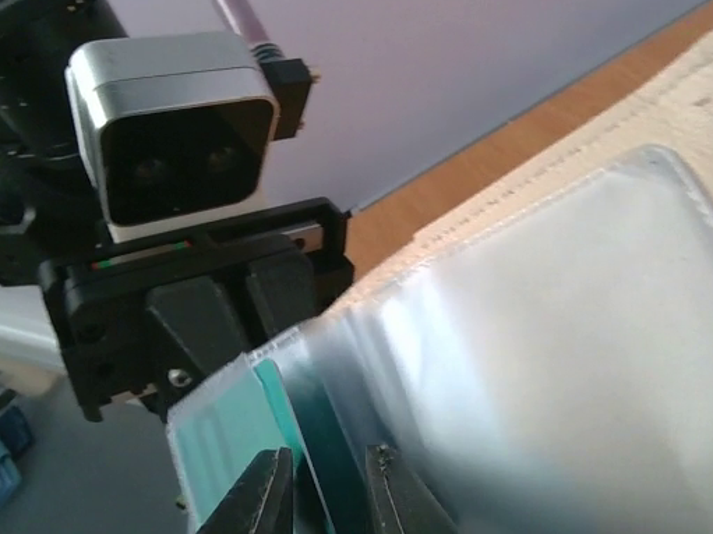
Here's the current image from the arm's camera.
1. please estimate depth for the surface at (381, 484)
7.9 cm
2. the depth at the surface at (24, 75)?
17.9 cm
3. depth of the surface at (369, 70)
60.9 cm
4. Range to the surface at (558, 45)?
62.9 cm
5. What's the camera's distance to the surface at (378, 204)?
61.3 cm
